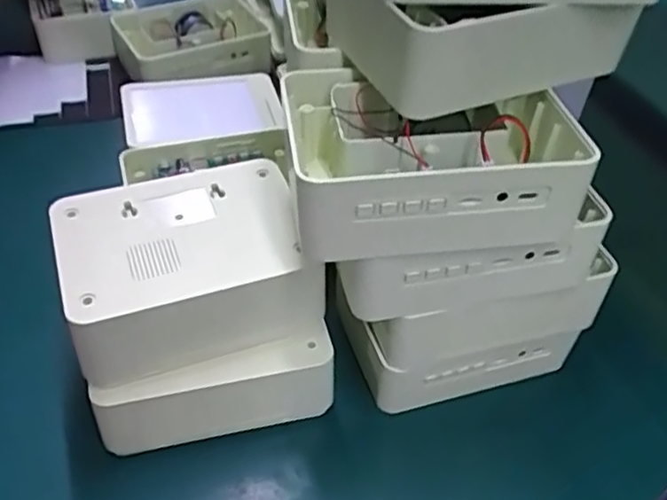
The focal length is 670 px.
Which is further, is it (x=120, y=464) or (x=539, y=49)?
(x=120, y=464)

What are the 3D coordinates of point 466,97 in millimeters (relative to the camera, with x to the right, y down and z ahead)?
(66, -76, 335)

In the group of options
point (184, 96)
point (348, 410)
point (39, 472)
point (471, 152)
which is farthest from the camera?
point (184, 96)

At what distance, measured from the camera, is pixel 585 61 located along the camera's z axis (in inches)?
13.90

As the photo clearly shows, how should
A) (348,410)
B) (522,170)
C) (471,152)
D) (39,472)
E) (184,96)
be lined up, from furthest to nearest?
(184,96), (348,410), (39,472), (471,152), (522,170)

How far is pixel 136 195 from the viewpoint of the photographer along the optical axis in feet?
1.31

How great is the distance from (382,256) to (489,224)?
5.3 centimetres

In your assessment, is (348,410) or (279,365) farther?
(348,410)

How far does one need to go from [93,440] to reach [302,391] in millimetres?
125

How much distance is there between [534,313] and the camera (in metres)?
0.39

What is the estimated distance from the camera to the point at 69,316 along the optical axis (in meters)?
0.33

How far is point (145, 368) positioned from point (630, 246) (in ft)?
1.35

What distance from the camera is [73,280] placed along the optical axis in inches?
14.07

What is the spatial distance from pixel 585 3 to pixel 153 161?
1.127 ft

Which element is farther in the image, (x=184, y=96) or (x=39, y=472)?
(x=184, y=96)

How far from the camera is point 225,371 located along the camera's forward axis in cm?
38.1

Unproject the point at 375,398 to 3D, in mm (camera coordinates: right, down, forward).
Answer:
(27, 94, 426)

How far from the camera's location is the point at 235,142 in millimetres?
557

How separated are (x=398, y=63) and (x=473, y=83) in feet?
0.14

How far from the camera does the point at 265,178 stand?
42.2 centimetres

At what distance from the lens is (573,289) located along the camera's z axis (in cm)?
38.9

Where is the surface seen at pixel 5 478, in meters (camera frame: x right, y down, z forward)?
(-0.184, 0.128, 0.378)

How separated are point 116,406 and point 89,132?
1.214ft
